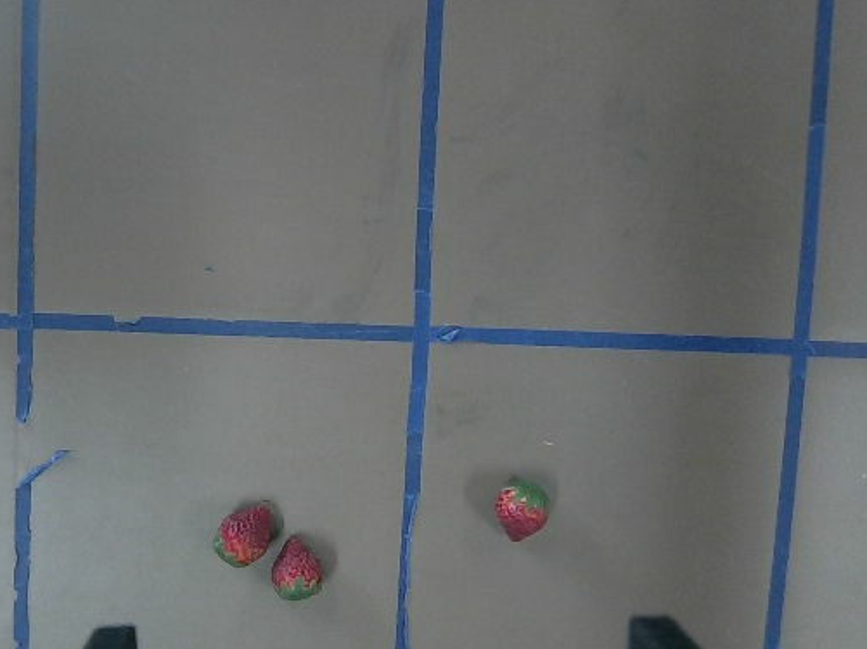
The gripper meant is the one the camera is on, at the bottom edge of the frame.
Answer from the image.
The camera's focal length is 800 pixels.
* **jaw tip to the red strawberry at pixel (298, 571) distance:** 33.3 centimetres
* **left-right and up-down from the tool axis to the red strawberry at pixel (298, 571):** 2.7 centimetres left, then 10.9 centimetres down
